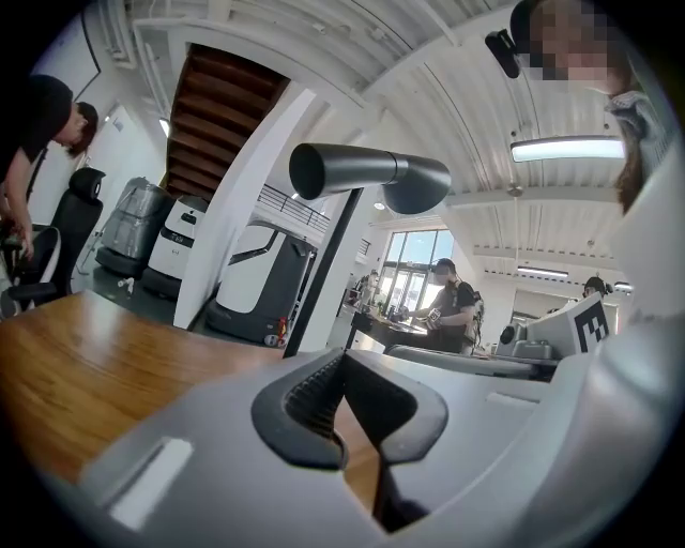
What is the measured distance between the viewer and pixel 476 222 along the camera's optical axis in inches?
94.46

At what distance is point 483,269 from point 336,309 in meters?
5.272

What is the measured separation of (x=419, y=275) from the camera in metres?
6.075

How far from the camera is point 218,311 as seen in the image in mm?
1131

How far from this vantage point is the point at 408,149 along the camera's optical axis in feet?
4.945

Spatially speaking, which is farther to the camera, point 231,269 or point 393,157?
point 231,269

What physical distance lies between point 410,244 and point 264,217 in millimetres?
6039

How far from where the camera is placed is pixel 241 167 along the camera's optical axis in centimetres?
86.5

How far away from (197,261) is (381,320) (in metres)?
1.444

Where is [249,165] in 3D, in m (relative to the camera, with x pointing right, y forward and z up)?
(-0.686, 0.973, 0.793)

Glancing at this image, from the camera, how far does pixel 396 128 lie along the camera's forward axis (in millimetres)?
1335

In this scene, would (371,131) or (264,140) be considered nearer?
(264,140)

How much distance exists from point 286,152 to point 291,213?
7.483 feet

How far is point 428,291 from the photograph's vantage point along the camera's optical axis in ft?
18.555

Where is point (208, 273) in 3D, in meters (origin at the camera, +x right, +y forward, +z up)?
(-1.159, 1.160, -0.013)

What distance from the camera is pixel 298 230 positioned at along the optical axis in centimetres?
617.1

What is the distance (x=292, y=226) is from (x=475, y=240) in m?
5.920

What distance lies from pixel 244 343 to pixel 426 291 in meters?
6.054

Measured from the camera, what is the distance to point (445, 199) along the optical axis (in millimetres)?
2161

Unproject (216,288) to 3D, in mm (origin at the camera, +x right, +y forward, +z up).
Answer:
(-1642, 1795, -215)

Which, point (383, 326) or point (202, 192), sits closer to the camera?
point (383, 326)

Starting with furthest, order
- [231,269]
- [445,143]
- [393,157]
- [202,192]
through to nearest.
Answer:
[202,192] → [445,143] → [231,269] → [393,157]

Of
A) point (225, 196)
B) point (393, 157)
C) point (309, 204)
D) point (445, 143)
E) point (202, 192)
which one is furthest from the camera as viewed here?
point (309, 204)
